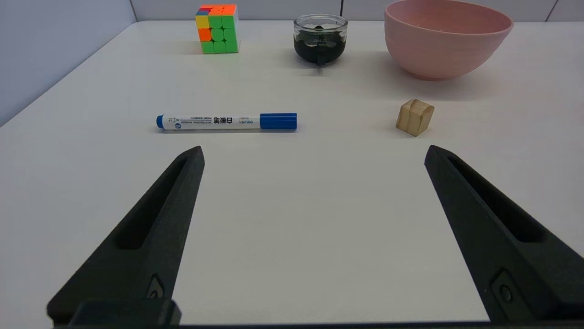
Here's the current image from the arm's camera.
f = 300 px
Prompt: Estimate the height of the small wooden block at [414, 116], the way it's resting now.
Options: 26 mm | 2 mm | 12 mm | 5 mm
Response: 26 mm

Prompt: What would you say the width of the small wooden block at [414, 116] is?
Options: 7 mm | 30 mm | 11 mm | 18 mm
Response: 30 mm

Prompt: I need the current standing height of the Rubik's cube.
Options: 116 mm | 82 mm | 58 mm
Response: 58 mm

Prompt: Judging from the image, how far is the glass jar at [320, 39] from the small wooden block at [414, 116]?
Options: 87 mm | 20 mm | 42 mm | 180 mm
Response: 180 mm

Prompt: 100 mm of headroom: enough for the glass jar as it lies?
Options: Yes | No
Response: Yes

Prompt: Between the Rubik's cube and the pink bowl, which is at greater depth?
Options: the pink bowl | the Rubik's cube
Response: the Rubik's cube

